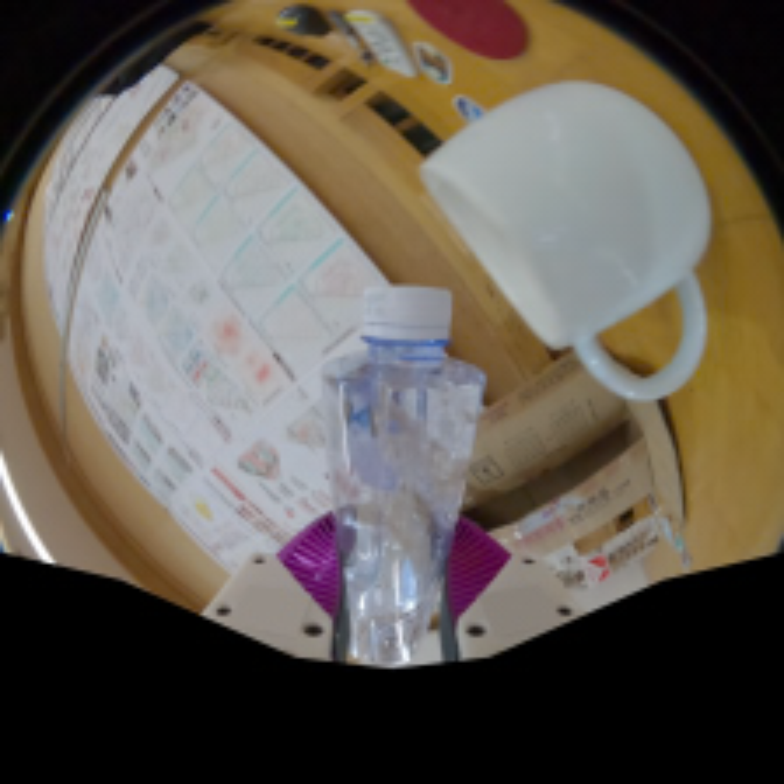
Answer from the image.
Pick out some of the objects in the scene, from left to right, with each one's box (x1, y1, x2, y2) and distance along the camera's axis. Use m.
1. white printed poster: [70, 84, 385, 570]; 0.477 m
2. cardboard box: [469, 357, 682, 588]; 0.306 m

